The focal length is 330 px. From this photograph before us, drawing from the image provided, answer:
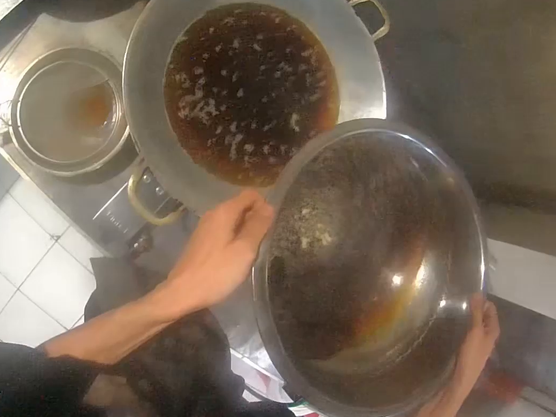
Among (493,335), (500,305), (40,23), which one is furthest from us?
(500,305)

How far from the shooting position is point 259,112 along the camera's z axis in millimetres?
558

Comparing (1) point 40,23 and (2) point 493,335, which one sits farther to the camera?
(1) point 40,23

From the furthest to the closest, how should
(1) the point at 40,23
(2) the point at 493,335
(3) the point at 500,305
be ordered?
(3) the point at 500,305 → (1) the point at 40,23 → (2) the point at 493,335

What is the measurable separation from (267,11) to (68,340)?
0.589 metres

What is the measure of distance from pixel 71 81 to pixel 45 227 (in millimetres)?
796

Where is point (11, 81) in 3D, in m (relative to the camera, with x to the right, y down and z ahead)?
(-0.519, -0.253, 0.454)

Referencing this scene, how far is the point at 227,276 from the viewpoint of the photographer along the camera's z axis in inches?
10.58

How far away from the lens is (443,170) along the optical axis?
446mm

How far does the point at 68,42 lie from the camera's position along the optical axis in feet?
1.631

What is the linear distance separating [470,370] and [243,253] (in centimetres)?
36.3

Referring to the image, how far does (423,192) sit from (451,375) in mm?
277

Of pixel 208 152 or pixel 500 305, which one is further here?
pixel 500 305

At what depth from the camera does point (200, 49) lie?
0.486 m

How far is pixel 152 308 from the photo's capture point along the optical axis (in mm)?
261

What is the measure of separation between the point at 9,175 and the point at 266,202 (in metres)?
1.117

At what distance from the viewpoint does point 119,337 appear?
25.4cm

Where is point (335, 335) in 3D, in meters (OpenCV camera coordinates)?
(0.083, 0.177, 0.435)

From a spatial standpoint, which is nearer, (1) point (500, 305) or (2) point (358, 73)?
(2) point (358, 73)

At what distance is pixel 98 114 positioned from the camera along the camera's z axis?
0.549 meters

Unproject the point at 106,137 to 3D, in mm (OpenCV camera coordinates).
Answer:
(-329, -138, 565)

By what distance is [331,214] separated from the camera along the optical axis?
40.4cm

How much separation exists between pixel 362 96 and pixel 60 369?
0.619 meters
